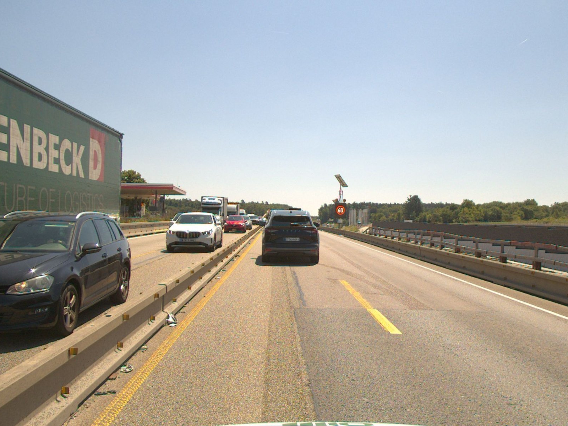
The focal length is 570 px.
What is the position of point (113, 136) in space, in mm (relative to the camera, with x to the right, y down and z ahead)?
(-5357, -2280, 18112)

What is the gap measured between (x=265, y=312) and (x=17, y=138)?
6.42 metres

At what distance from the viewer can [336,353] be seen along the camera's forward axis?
6.39 m

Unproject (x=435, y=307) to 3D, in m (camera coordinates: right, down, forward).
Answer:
(2.56, 1.52, 9.63)

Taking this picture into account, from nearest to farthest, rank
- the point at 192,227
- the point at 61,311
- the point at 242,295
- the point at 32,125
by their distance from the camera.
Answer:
the point at 61,311
the point at 242,295
the point at 32,125
the point at 192,227

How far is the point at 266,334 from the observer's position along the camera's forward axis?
7.29 m

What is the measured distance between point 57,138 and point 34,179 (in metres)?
1.64

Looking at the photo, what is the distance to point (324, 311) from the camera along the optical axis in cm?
896

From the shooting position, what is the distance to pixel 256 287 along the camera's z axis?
12113mm

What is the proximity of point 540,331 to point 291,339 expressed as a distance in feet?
11.7

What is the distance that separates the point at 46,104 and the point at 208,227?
430 inches

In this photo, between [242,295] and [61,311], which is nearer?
[61,311]

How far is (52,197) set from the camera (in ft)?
44.2

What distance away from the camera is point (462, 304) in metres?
9.93

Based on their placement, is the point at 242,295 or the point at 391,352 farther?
the point at 242,295

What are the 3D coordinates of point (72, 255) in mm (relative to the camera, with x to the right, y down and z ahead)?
(-2818, 546, 7732)

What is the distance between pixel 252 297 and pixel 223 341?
11.8ft

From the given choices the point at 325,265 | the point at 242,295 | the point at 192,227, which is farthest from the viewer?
the point at 192,227

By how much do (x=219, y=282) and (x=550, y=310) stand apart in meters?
6.75

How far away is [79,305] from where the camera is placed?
7.45 meters

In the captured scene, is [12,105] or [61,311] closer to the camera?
[61,311]

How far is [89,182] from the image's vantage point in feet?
53.0

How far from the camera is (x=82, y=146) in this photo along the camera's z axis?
51.2 ft
